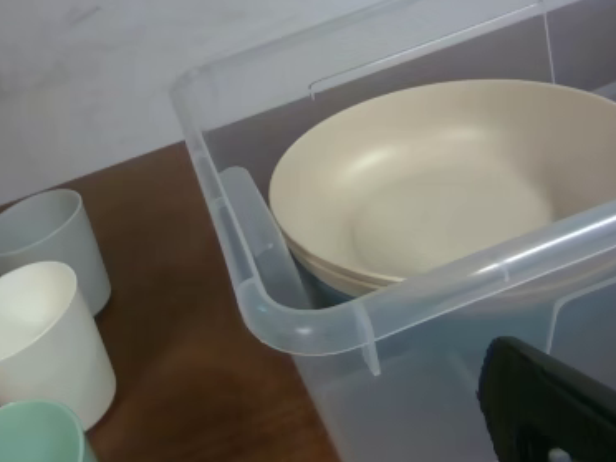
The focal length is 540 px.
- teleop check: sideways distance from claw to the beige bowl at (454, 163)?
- I'd say 6.1 in to the right.
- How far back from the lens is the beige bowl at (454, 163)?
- The beige bowl at (454, 163) sits about 14.7 in away.
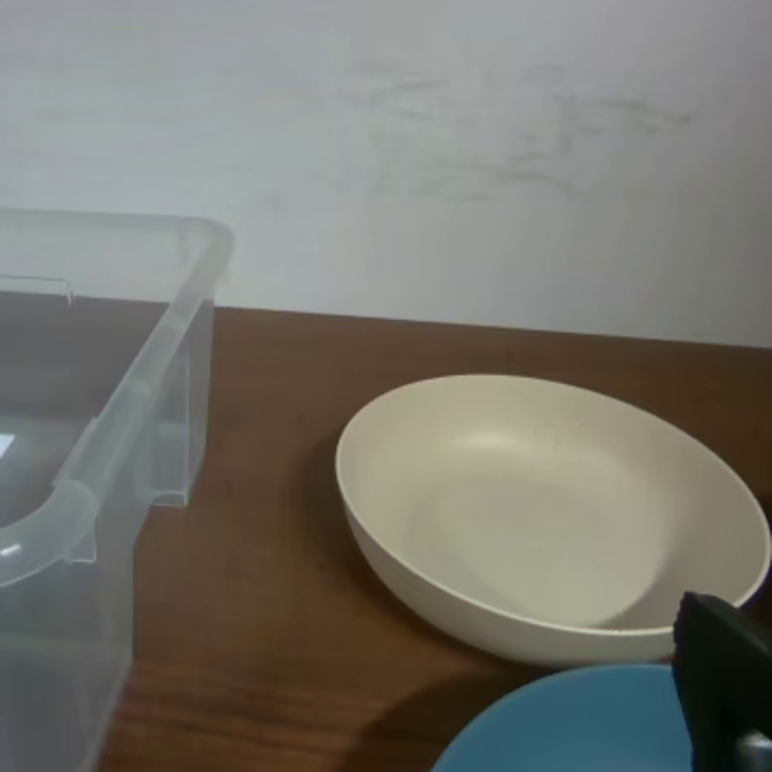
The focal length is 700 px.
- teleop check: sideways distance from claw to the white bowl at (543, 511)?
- I'd say 5.2 in to the right.
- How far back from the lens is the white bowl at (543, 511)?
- The white bowl at (543, 511) sits about 15.4 in away.
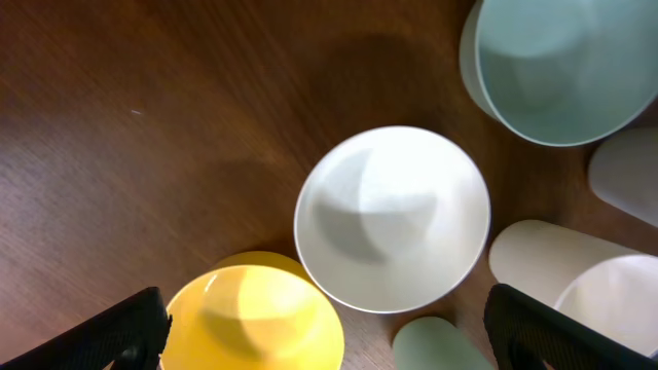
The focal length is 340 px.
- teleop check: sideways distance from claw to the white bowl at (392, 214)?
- I'd say 1.8 in to the right.
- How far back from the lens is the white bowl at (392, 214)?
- The white bowl at (392, 214) sits about 9.8 in away.
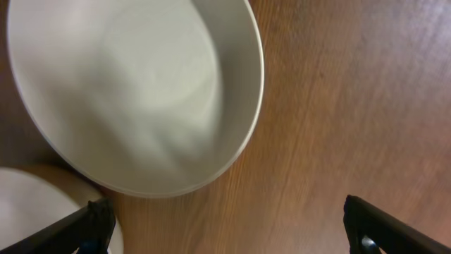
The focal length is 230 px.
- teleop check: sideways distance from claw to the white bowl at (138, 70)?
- I'd say 3.2 in to the left.
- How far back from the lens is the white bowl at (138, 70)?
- The white bowl at (138, 70) sits about 8.5 in away.
